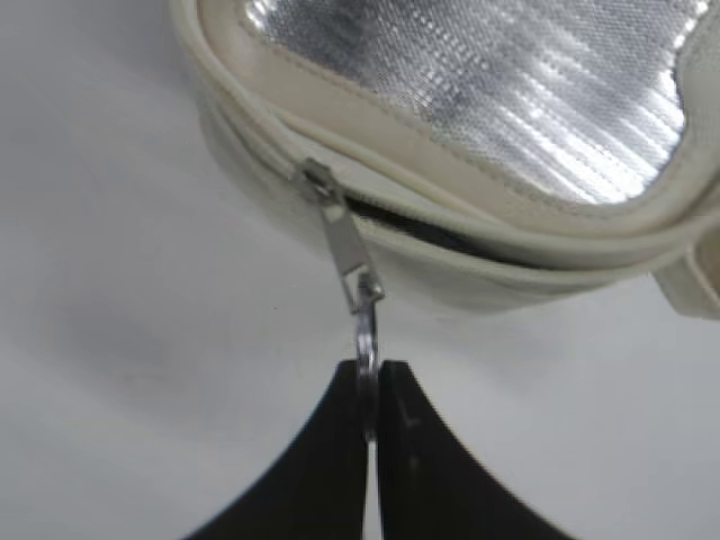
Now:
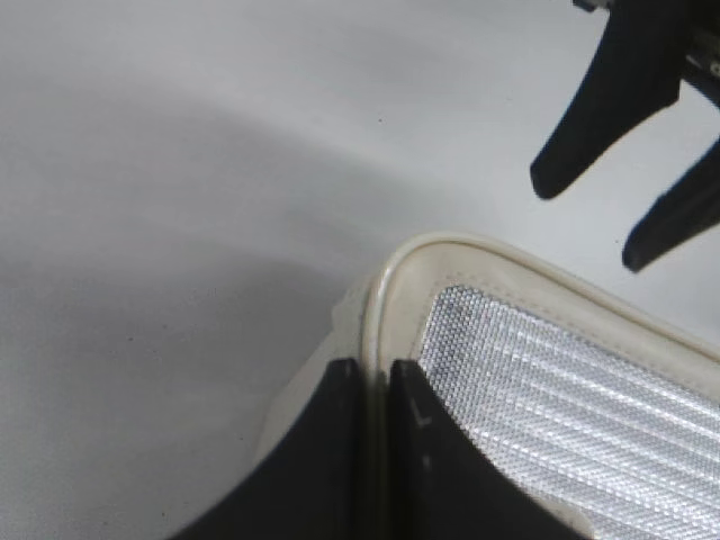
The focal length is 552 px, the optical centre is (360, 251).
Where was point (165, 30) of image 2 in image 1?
out of view
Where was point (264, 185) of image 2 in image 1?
out of view
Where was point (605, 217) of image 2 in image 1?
out of view
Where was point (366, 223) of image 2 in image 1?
out of view
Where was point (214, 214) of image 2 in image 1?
out of view
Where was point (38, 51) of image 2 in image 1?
out of view
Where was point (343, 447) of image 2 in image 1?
on the gripper
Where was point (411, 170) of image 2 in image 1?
out of view
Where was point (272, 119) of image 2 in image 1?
out of view
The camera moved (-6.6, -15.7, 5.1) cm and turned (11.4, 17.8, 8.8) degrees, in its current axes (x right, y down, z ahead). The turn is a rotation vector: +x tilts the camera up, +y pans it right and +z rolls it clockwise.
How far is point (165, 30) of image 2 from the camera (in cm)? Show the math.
In image 1: out of view, so can't triangulate
Depth by eye ≈ 30.1 cm
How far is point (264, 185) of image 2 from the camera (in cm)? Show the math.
In image 1: out of view, so can't triangulate
Depth by eye ≈ 28.1 cm
